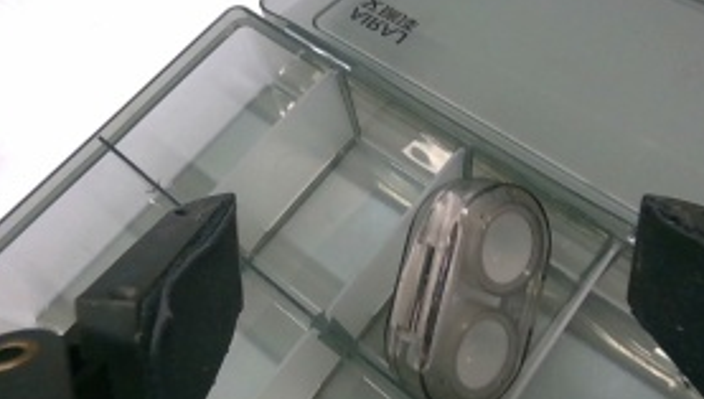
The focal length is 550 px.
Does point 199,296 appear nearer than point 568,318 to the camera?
Yes

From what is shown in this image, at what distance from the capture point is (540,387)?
163mm

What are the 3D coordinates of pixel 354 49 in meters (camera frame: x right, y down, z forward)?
(0.001, -0.056, 0.207)

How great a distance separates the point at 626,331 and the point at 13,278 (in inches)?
7.56

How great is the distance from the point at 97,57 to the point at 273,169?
0.125 meters

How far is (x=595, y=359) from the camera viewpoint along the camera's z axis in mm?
164

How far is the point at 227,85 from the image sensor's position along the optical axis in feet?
0.665

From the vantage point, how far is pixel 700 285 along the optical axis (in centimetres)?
7.7

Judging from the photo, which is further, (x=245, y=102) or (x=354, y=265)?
(x=245, y=102)

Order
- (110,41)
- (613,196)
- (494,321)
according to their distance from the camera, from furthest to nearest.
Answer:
(110,41), (613,196), (494,321)

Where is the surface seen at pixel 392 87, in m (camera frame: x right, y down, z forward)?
(0.013, -0.035, 0.170)

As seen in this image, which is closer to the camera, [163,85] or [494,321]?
[494,321]

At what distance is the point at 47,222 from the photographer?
6.99 inches

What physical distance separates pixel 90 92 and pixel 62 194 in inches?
3.21

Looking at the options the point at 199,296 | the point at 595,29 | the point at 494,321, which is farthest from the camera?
the point at 595,29

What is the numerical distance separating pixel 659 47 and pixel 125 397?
0.701ft

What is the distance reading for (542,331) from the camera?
0.169m

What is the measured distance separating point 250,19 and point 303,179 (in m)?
0.058

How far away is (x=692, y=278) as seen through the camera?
0.079m

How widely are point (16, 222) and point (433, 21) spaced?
0.161m

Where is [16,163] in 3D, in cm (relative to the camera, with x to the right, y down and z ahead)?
(-13.5, -1.5, 23.1)

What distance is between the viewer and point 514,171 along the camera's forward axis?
0.152 metres

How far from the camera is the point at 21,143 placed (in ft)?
0.771
